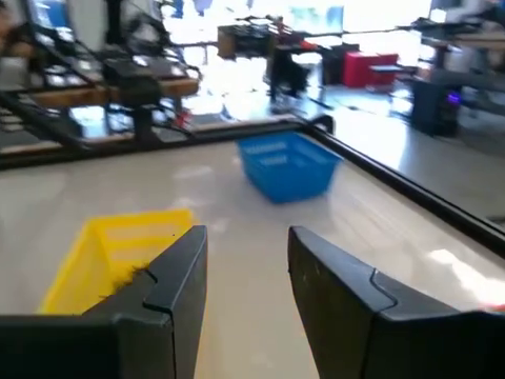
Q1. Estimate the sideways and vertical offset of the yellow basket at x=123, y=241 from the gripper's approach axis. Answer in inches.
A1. Go 4.7 inches to the left and 5.1 inches down.

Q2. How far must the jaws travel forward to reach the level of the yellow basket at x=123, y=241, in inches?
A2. That'd be 9.1 inches.

